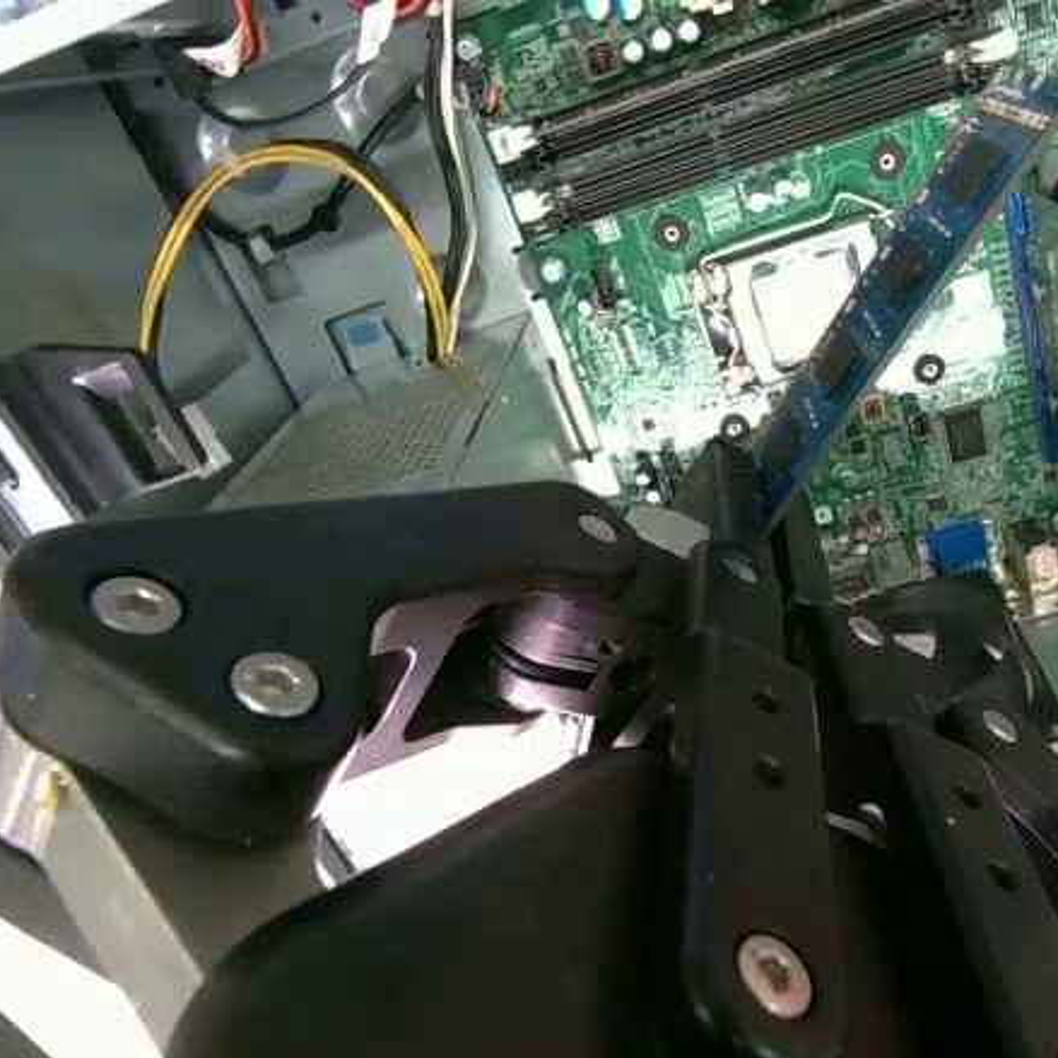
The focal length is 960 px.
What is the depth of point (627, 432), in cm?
36.3
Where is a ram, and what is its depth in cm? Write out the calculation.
Location: (904, 251)
Edge pixels: (759, 478), (1044, 75)
Apparent span = sqrt((1044 - 759)**2 + (478 - 75)**2) = 494 px
Real span ~ 7.3 cm
Distance = focal length * real span / apparent span = 960 * 7.3 / 494 = 14.2 cm
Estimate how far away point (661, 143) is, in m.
0.31
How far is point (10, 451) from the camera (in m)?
0.20
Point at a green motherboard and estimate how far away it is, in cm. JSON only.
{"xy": [1018, 362], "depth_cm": 34.8}
